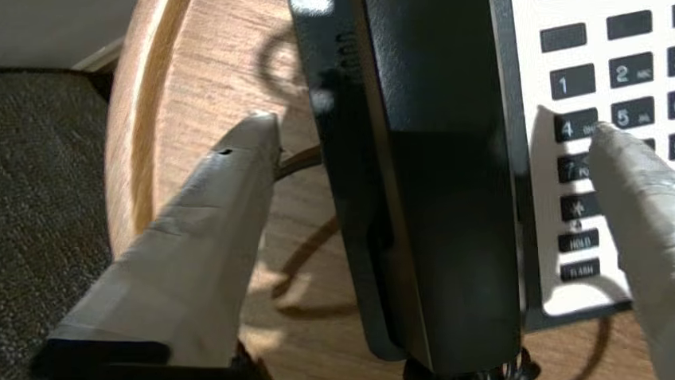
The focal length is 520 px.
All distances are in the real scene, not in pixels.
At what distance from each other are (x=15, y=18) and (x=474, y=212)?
0.485m

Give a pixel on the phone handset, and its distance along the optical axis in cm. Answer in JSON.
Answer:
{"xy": [426, 103], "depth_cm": 14.0}

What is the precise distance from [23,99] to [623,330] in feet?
1.874

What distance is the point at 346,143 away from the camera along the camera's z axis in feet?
0.587

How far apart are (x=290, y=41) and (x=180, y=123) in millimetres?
60

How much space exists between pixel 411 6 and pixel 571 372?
0.205 m

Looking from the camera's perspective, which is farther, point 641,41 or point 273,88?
point 273,88

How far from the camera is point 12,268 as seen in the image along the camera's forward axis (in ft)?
1.378

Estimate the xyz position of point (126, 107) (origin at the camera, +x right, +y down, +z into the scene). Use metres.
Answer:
(-0.088, -0.035, 0.226)

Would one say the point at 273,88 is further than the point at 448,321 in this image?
Yes

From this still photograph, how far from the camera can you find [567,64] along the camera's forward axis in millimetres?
166

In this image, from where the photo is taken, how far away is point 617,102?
169 millimetres

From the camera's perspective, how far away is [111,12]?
1.923 ft

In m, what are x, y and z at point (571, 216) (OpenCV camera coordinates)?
(0.087, 0.010, 0.185)

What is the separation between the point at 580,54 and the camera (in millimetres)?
164

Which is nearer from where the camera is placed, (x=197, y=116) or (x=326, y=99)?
(x=326, y=99)

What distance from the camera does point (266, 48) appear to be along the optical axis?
0.715 ft

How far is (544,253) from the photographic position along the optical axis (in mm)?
190
